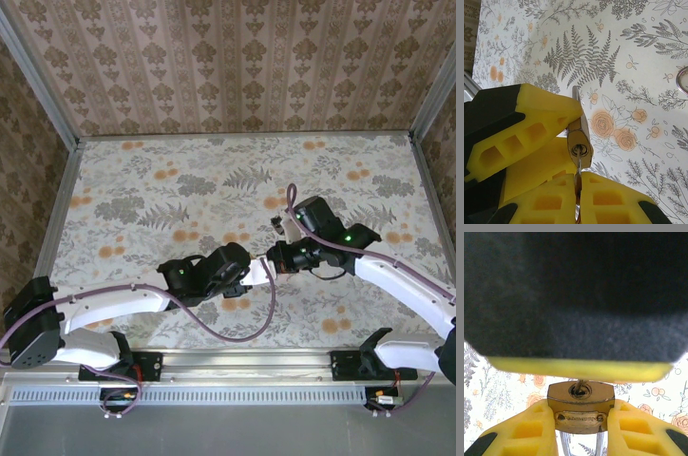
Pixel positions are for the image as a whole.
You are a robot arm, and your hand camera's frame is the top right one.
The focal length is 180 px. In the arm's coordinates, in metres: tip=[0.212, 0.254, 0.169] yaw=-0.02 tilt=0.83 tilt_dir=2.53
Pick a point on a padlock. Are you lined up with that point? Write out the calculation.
Padlock: at (580, 138)
Spot straight below the gripper: (666, 139)
Offset right in the picture ≈ 0.000 m
Offset up in the picture ≈ 0.021 m
Picture right, in the arm's axes = (cos(yaw), sin(yaw)) = (cos(-0.02), sin(-0.02)) = (1.000, -0.020)
Picture up, in the arm's axes = (-sin(yaw), cos(yaw)) = (0.020, 1.000)
Move = offset right × picture right + offset up × picture up = 0.000 × (1.000, -0.020) + 0.021 × (0.020, 1.000) = (0.000, 0.021) m
Target = tip + move = (0.212, 0.254) + (0.000, 0.021) = (0.212, 0.275) m
Length of the move = √(0.000² + 0.021²) = 0.021 m
Lined up (within 0.02 m)? 0.021 ≥ 0.02, so no
